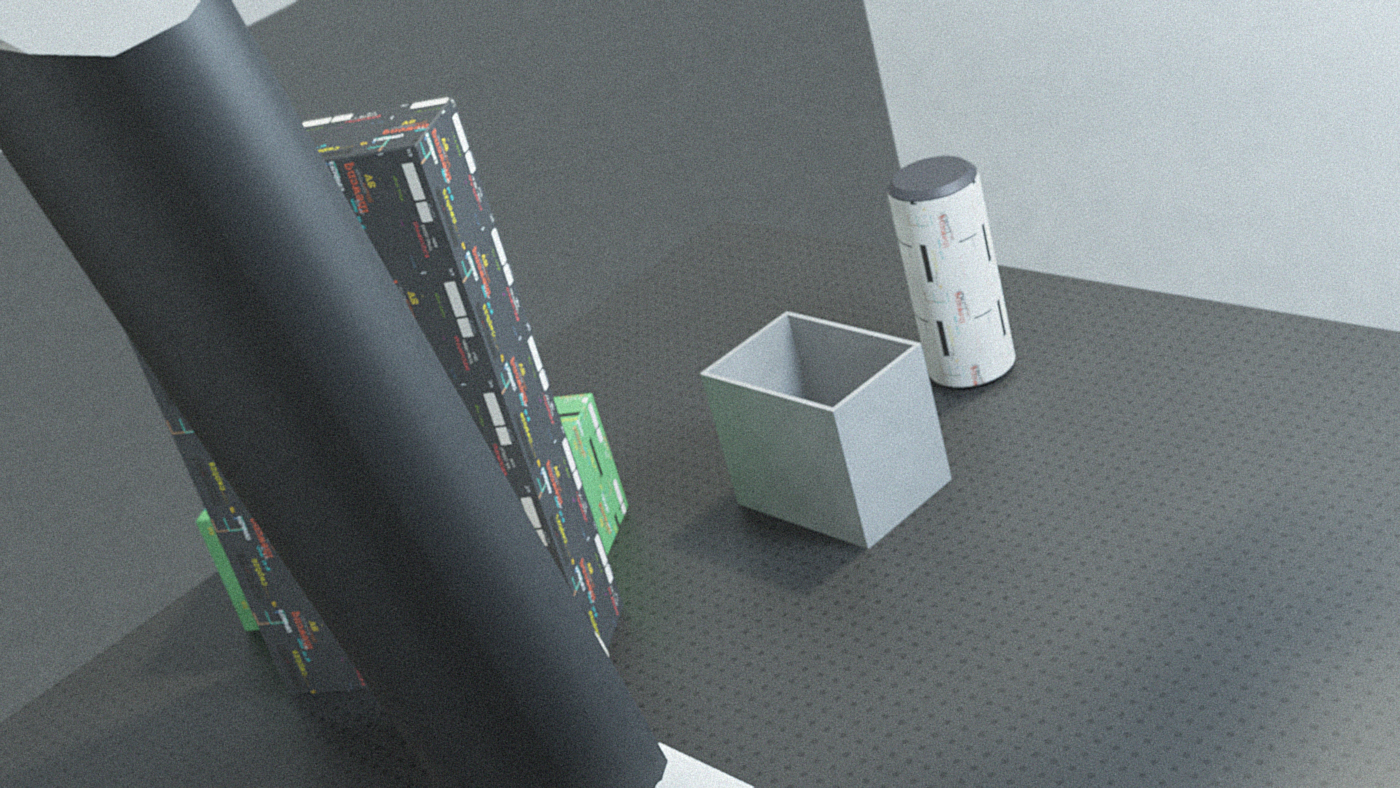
How far does the can at pixel (951, 271) lie from the point of view of this shot, in mm?
Around 1131 millimeters
Which is the more distant of pixel (419, 197) and the bin at pixel (821, 448)?
The bin at pixel (821, 448)
please estimate depth for pixel (701, 430)
In mm, please.
Around 1213 millimeters
Looking at this photo, what's the depth of pixel (1326, 346), in mm?
Around 1117 millimeters
Which one is more in the foreground, pixel (780, 375) or pixel (693, 234)?
Pixel (780, 375)
